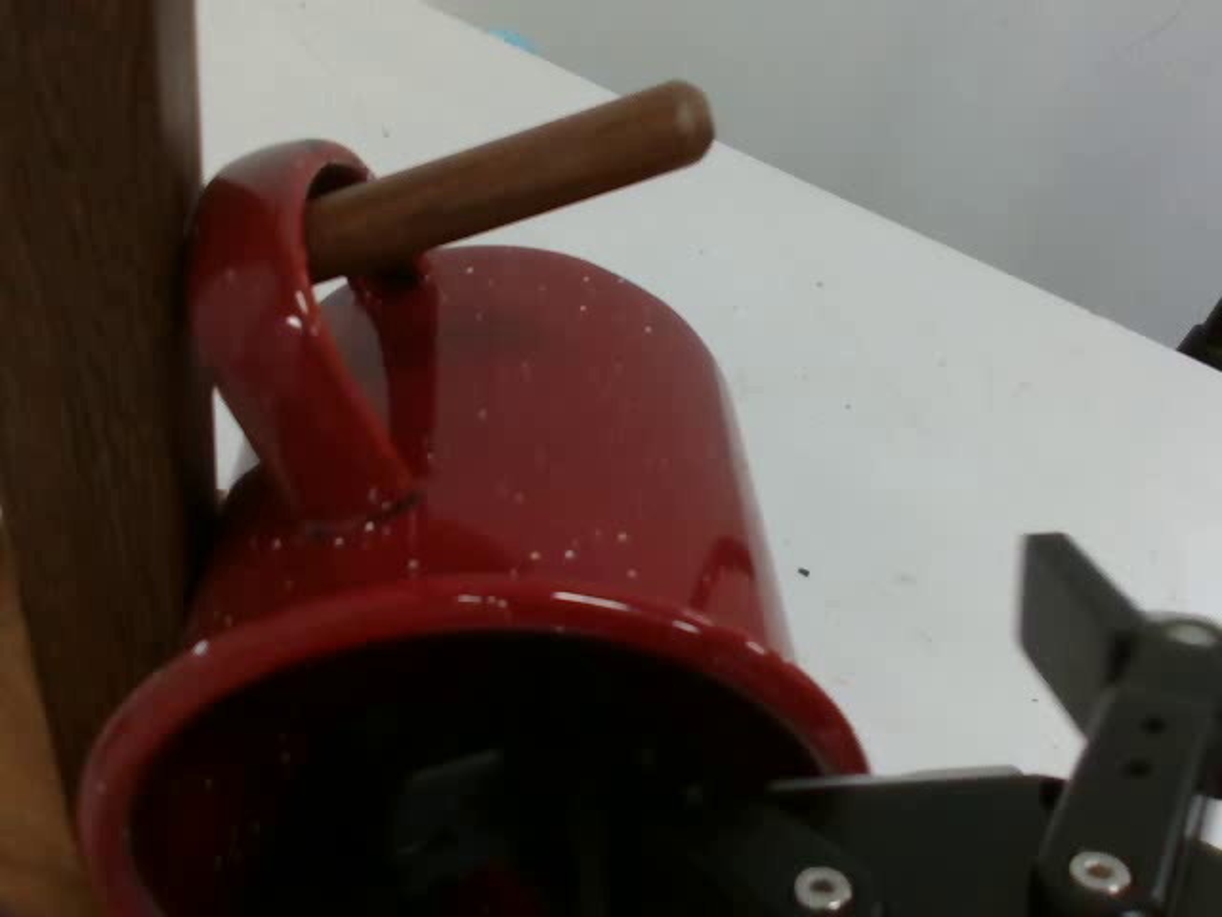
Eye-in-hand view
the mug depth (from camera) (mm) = 143
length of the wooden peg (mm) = 48
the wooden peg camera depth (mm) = 129
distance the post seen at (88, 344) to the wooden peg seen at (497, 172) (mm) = 49
